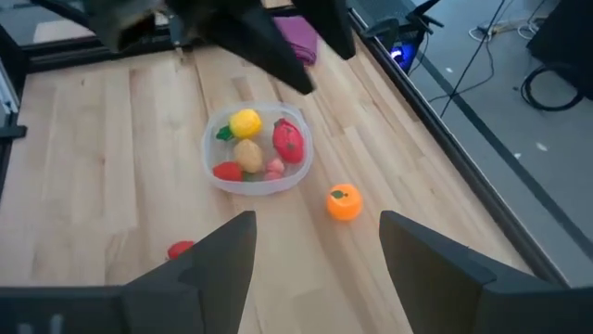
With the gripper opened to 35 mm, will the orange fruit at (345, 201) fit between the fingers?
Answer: Nope.
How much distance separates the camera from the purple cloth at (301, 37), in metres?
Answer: 0.658 m.
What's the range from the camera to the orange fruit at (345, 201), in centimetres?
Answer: 43.1 cm.
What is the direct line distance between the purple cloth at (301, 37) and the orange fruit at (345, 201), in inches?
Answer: 16.1 in.
